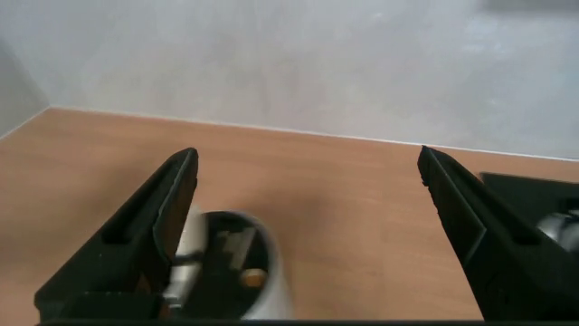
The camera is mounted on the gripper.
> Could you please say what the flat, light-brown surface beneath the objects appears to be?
A wooden-looking tabletop
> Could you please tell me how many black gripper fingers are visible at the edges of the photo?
Two gripper fingers
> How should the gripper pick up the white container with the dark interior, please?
Grip it gently by its sides and keep it upright so that anything inside does not spill out.
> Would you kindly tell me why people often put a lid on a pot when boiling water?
A lid traps heat and steam, so the water boils faster.
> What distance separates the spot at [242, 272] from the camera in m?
0.323 meters.
